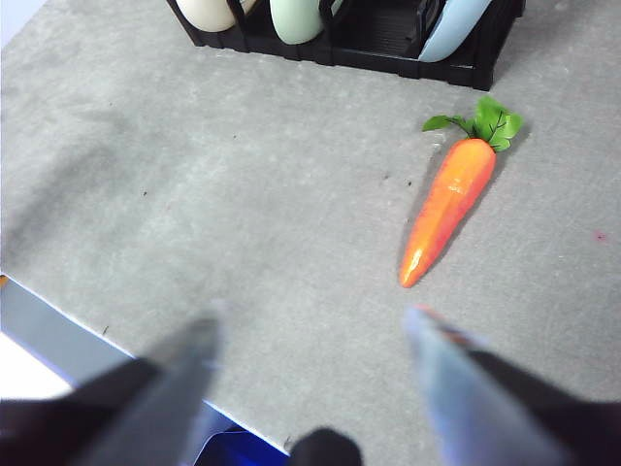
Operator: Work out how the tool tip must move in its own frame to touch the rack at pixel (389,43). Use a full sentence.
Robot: Using the gripper's own axes, the move from the fingertips to the rack at pixel (389,43) is 81 mm to the right, 91 mm up and 418 mm forward.
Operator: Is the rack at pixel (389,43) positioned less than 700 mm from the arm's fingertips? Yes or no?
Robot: Yes
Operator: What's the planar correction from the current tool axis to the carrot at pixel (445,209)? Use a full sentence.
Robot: The in-plane displacement from the gripper axis to the carrot at pixel (445,209) amounts to 106 mm to the right and 42 mm down.
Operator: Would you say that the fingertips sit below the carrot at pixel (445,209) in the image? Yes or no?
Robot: Yes.
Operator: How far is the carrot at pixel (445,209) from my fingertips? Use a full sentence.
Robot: The gap from the gripper tips to the carrot at pixel (445,209) is around 256 mm.
